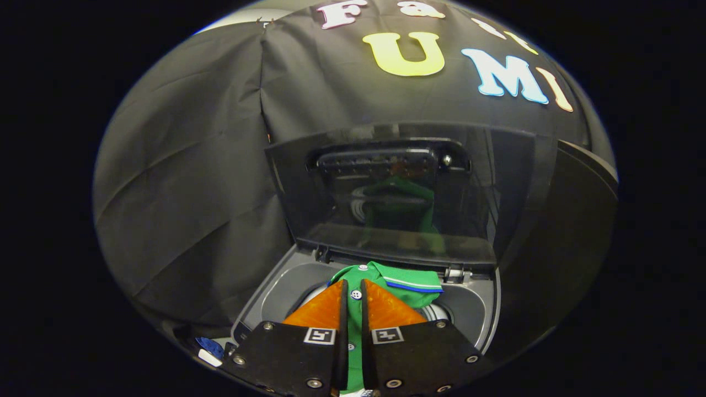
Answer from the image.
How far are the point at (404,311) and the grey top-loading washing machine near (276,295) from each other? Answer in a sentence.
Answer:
Going straight from the point at (404,311) to the grey top-loading washing machine near (276,295) covers 29.2 cm.
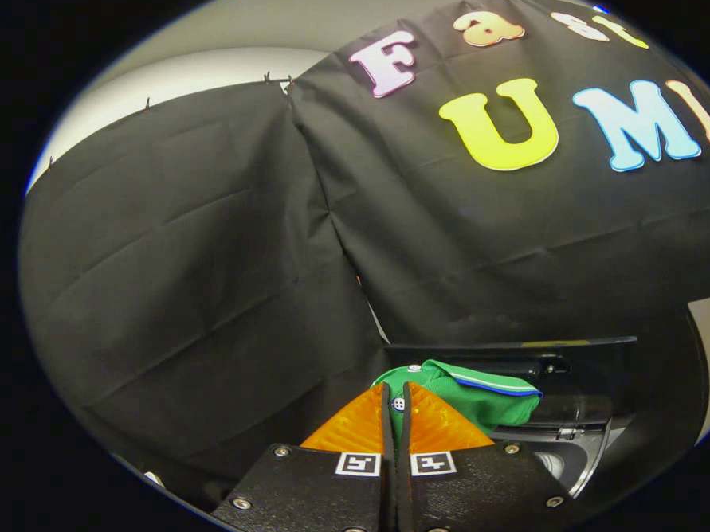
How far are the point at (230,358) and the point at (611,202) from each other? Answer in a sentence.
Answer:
Going straight from the point at (230,358) to the point at (611,202) covers 117.2 cm.
